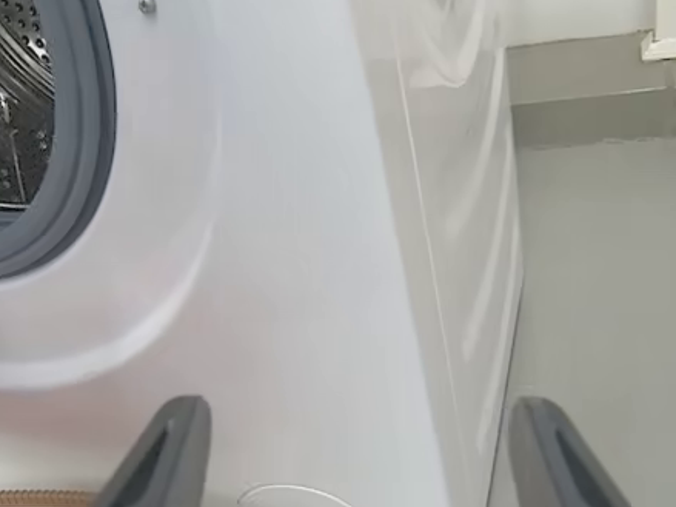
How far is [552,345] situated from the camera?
68.8 cm

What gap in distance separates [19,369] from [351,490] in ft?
0.75

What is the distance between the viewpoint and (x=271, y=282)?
0.38 m

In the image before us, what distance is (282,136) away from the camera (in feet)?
1.08

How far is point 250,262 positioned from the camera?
1.226ft

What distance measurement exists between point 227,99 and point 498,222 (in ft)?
1.08

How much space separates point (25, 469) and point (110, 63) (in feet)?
1.06

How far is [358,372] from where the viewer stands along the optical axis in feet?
1.29

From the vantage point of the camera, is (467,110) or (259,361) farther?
(467,110)

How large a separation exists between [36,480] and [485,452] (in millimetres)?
321

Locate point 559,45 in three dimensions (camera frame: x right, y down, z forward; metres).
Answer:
(0.295, -0.274, 1.014)

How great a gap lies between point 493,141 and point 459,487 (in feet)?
0.90

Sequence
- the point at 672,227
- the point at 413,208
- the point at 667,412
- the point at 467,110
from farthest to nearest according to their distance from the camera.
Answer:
the point at 672,227
the point at 667,412
the point at 467,110
the point at 413,208

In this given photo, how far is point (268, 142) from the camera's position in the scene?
334 millimetres

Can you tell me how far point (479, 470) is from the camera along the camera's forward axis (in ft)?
1.64

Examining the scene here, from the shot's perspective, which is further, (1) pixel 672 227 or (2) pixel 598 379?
(1) pixel 672 227

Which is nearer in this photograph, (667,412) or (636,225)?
(667,412)

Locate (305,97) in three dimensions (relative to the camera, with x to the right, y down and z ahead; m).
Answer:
(-0.013, -0.064, 0.317)

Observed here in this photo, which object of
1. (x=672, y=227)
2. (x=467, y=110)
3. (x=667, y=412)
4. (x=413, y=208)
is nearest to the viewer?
(x=413, y=208)

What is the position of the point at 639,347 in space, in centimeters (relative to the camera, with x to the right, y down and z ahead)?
(26.6, 8.2, 66.1)

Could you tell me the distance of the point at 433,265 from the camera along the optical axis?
0.40m

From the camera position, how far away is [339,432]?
422 millimetres

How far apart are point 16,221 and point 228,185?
156 mm
